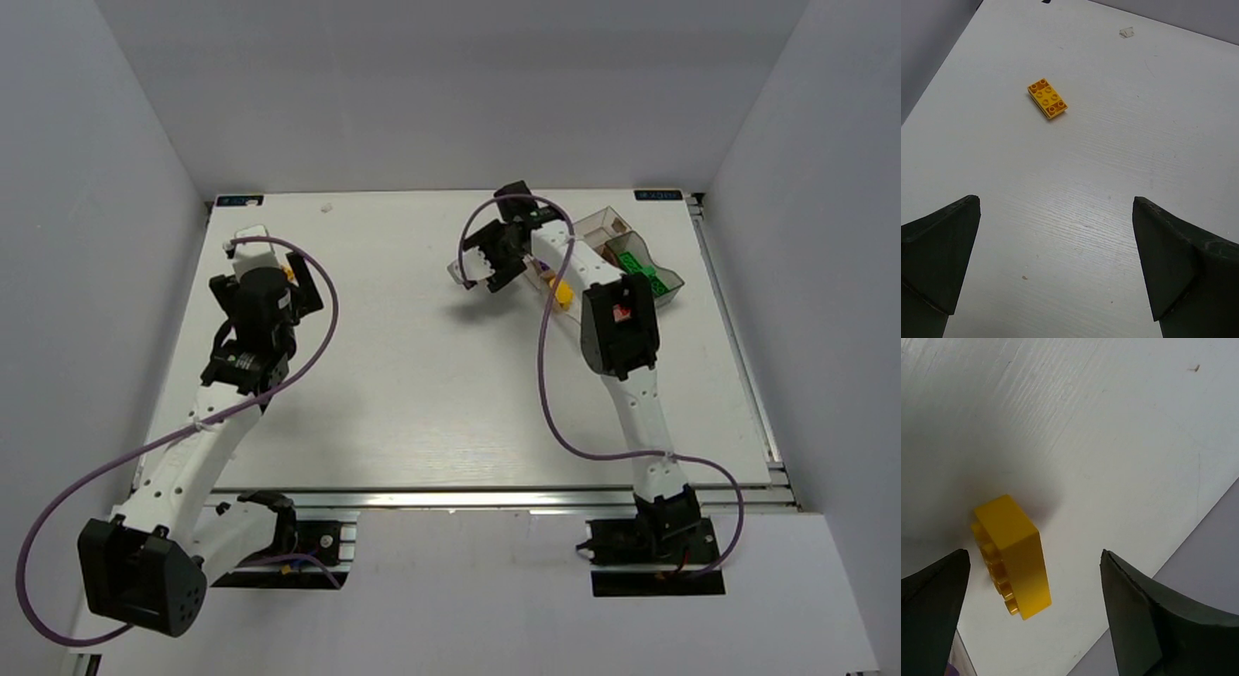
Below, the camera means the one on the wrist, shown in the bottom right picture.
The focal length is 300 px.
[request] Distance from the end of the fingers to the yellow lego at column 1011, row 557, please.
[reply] 24 mm away.
